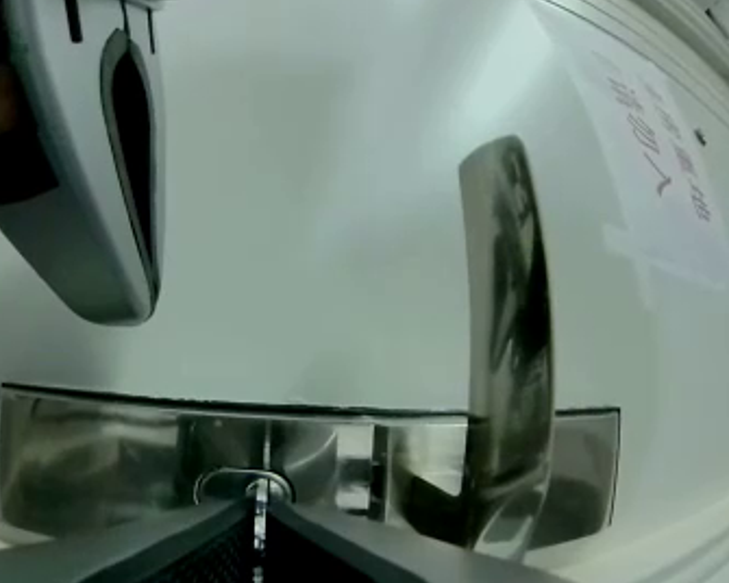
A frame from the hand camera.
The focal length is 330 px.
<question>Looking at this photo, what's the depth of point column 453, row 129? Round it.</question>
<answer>About 20 cm</answer>
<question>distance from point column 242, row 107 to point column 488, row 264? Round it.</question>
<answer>About 16 cm</answer>
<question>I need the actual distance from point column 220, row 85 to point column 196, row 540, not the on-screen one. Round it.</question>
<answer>About 22 cm</answer>
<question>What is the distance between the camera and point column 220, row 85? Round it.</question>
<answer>About 17 cm</answer>
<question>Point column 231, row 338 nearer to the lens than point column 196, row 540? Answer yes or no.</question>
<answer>No</answer>
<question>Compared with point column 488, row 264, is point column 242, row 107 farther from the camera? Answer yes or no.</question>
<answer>Yes</answer>
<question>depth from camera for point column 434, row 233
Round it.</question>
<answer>About 17 cm</answer>
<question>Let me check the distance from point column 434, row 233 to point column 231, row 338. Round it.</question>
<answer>About 11 cm</answer>
